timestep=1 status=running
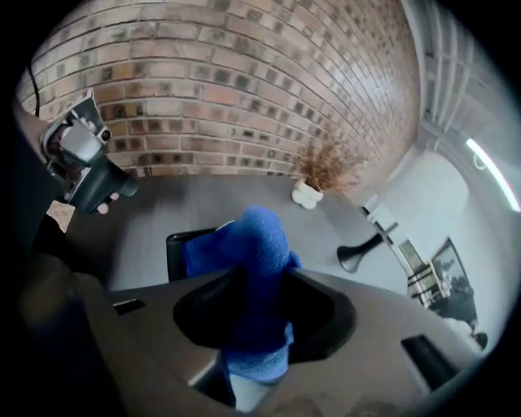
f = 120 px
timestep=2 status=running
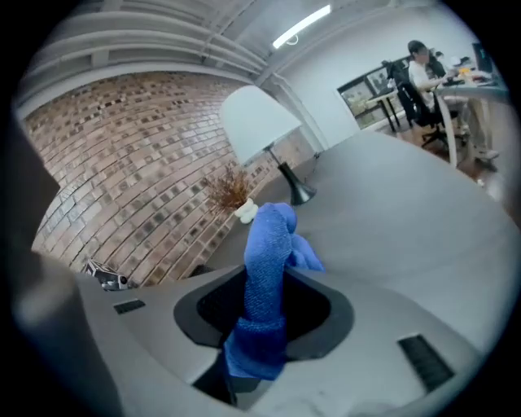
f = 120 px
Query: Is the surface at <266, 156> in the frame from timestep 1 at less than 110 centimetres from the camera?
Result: yes
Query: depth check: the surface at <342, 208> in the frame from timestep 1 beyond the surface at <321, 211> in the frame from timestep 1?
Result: yes
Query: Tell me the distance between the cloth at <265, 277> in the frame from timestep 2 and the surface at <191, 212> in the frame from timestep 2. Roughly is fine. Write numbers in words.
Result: sixty-seven centimetres
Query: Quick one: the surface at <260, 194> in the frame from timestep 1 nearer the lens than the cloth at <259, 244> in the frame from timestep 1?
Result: no
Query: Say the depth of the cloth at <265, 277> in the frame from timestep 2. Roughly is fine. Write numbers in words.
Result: nine centimetres
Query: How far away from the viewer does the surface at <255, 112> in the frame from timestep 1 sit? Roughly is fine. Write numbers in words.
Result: forty centimetres
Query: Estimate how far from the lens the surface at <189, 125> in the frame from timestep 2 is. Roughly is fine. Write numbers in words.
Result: seventy-five centimetres
